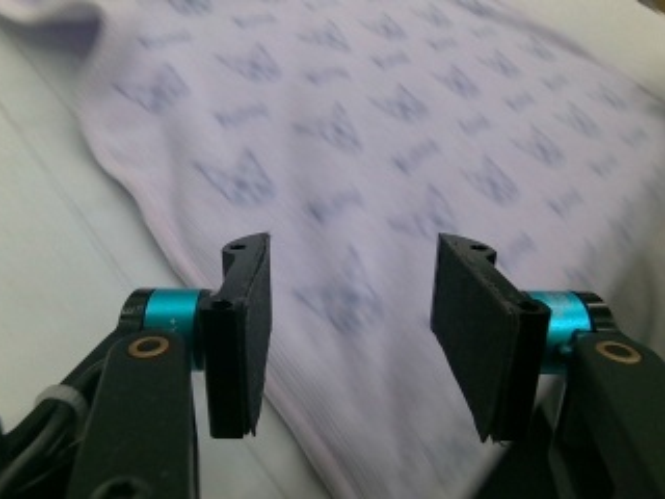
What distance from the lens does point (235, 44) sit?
0.753 feet

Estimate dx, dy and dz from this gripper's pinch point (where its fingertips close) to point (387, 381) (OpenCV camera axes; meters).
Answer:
(0.013, 0.033, 0.026)

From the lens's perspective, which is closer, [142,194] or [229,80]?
[142,194]

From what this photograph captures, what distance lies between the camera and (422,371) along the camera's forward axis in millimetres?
145

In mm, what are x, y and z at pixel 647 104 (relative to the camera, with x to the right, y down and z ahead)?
(223, -102, 329)

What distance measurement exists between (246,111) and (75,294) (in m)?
0.11

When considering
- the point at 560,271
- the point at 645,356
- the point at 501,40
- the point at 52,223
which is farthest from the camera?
the point at 501,40

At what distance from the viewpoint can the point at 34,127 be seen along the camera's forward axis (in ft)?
0.53

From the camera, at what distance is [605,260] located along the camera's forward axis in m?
0.21

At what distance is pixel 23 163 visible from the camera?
0.491 ft

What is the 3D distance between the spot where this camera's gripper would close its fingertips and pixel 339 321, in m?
0.04

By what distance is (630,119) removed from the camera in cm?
30.5

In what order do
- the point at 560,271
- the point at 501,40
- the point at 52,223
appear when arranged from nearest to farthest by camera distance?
the point at 52,223, the point at 560,271, the point at 501,40

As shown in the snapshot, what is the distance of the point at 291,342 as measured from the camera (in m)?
0.14

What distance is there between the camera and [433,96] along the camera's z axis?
0.25 metres

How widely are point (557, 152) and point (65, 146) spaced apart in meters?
0.24

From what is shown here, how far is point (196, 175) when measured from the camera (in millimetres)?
168

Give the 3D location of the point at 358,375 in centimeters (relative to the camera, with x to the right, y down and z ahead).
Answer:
(0.8, 3.8, 13.9)

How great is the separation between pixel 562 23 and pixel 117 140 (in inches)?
14.83

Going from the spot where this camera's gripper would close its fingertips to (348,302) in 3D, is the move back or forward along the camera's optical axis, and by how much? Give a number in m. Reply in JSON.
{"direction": "forward", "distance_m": 0.039}

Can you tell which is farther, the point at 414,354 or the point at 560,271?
the point at 560,271

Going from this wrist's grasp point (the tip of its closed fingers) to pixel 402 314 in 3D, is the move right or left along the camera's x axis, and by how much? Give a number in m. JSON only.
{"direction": "right", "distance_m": 0.020}

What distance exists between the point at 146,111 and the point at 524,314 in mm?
169

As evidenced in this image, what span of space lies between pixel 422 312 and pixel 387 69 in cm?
15.7

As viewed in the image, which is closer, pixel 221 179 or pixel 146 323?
pixel 146 323

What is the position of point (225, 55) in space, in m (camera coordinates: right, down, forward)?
(-0.054, -0.097, 0.222)

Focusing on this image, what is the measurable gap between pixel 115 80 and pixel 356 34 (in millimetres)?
146
